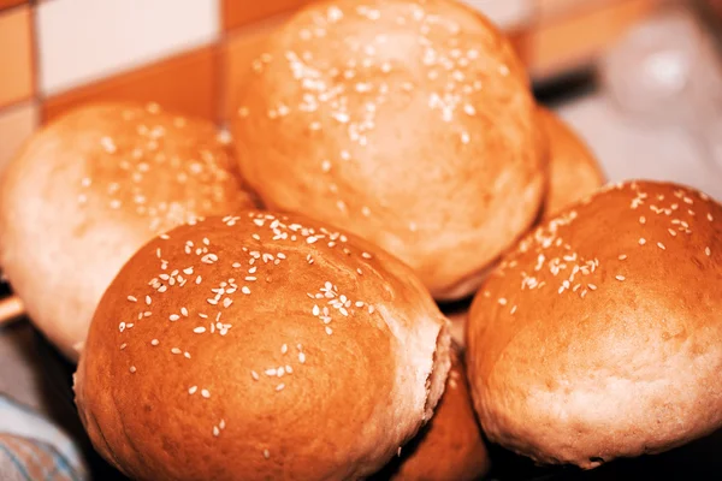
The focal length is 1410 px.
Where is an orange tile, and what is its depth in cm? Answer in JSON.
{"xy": [154, 85], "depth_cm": 66.5}
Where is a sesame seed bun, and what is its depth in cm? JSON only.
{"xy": [605, 328], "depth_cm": 51.2}
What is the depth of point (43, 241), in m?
0.56
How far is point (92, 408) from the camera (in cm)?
51.0
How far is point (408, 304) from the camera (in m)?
0.52
